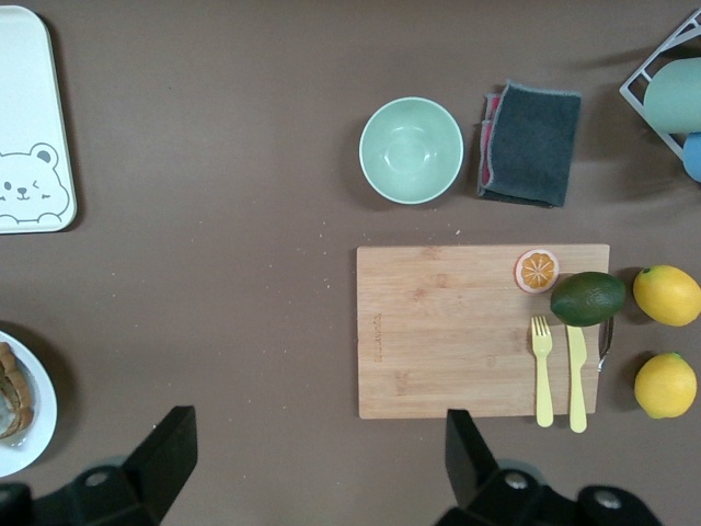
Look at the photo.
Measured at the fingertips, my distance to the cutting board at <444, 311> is 0.414m.
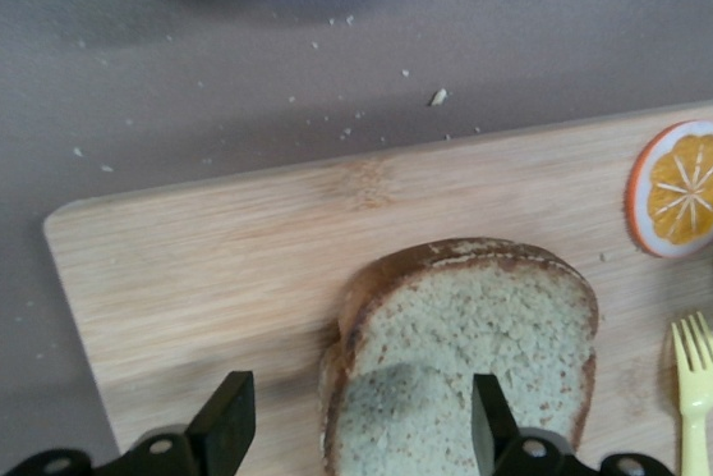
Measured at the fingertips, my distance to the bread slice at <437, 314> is 0.036m.
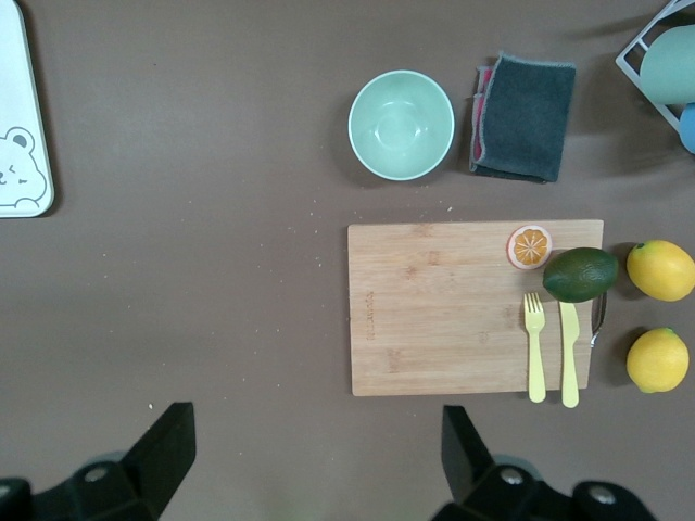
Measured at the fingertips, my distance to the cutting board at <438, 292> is 0.409m.
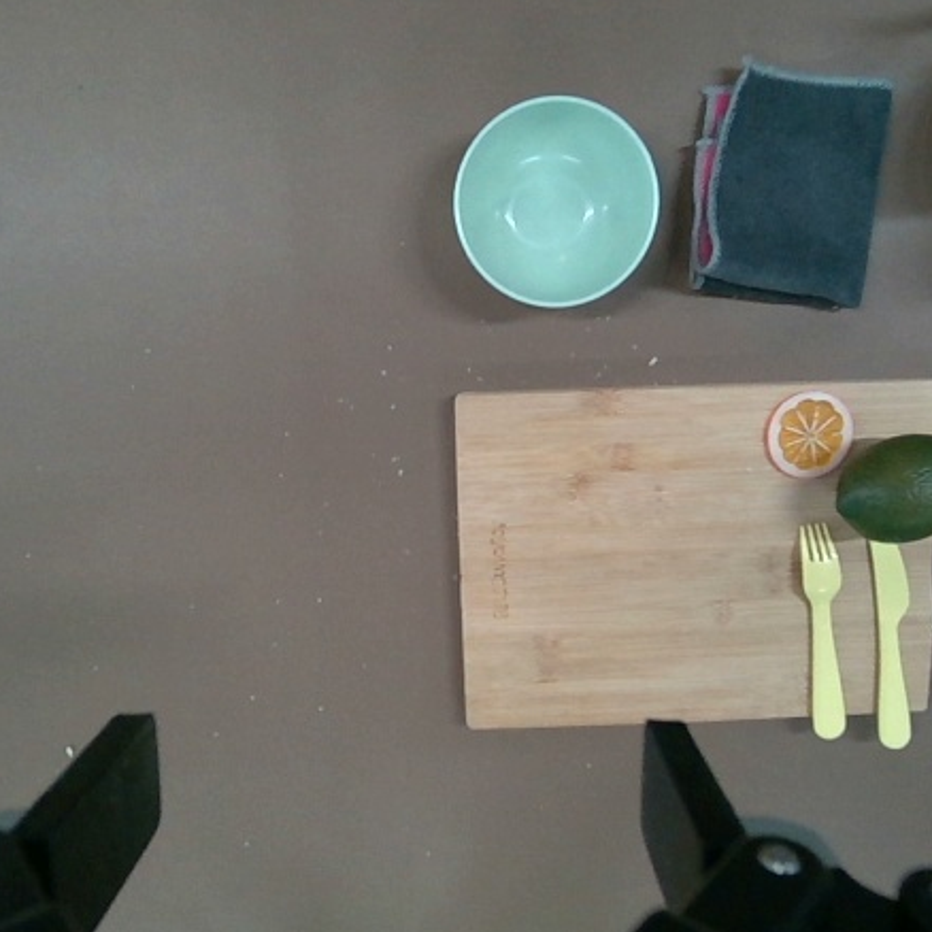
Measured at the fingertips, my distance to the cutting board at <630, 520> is 0.408m.
